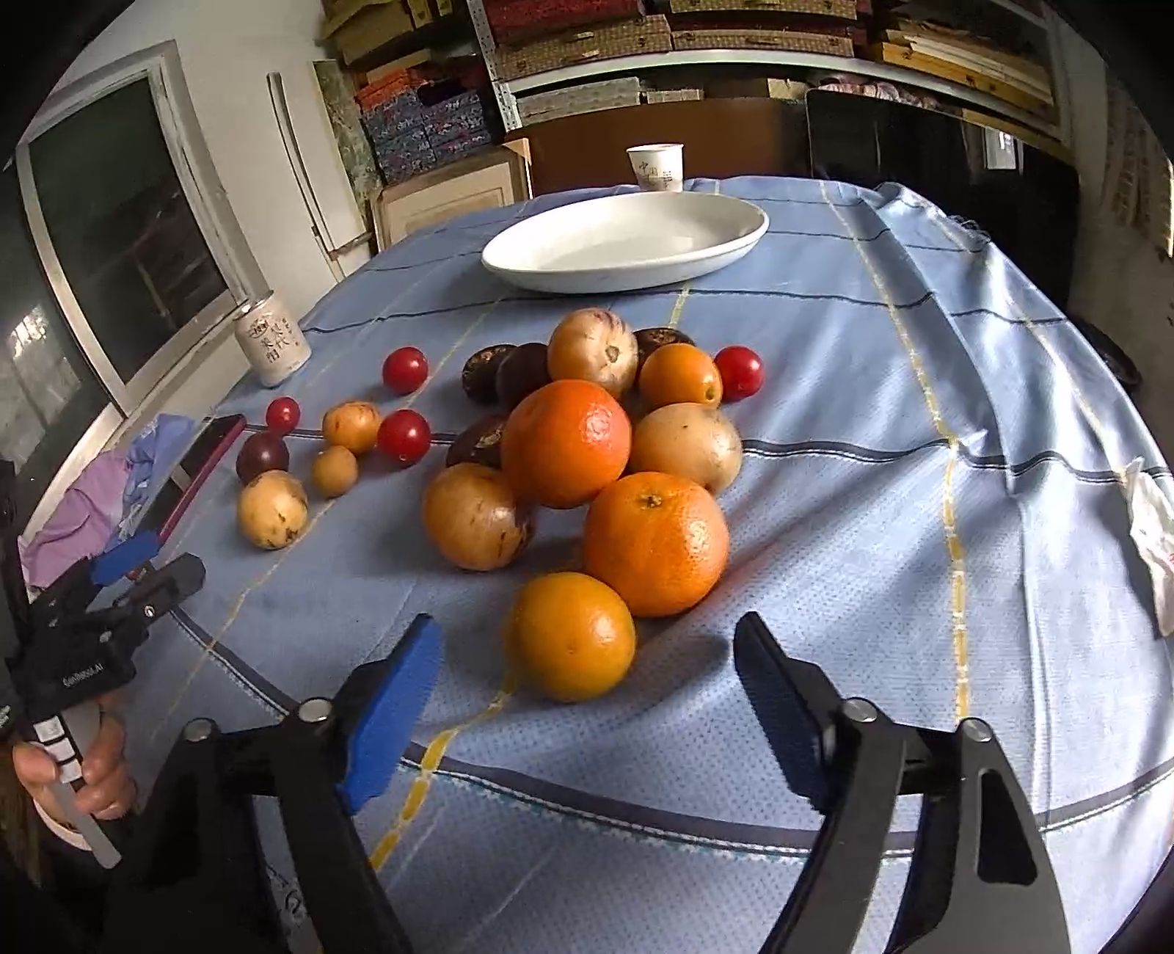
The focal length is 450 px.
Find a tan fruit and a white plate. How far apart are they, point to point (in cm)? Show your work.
Tan fruit: at (593, 346), depth ≈ 18.8 cm
White plate: at (637, 240), depth ≈ 38.9 cm
Difference across the image ≈ 19.3 cm
Depth difference = 38.9 − 18.8 = 20.1 cm
Distance = √(difference across the image² + depth difference²) = √(19.3² + 20.1²) = 27.9 cm
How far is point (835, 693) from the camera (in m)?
0.074
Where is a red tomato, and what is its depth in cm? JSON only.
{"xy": [739, 369], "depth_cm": 20.2}
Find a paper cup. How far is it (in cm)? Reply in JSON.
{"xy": [658, 166], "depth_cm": 44.8}
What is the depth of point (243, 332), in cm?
32.1
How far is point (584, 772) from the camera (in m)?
0.108
